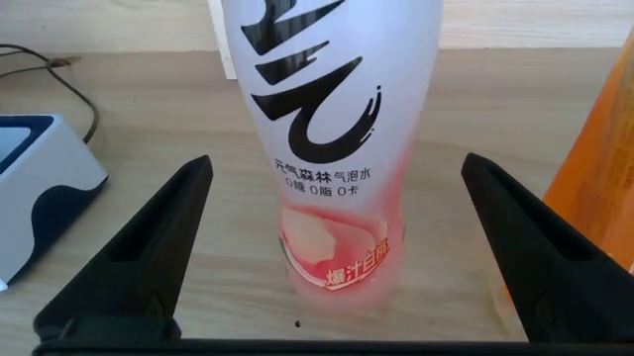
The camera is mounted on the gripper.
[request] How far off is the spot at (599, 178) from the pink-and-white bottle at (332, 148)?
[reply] roughly 10 cm
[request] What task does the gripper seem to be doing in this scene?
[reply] It seems to be moving in to grasp a drink bottle on a table.
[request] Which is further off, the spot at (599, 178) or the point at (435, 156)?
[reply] the point at (435, 156)
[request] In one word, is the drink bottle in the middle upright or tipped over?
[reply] Upright
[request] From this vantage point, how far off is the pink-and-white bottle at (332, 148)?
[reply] Looks like 9 cm.
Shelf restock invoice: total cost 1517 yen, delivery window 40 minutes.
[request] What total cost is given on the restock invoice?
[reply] 1517 yen
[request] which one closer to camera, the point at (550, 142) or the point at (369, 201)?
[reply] The point at (369, 201) is closer to the camera.
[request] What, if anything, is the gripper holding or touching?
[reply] Nothing; its jaws are open
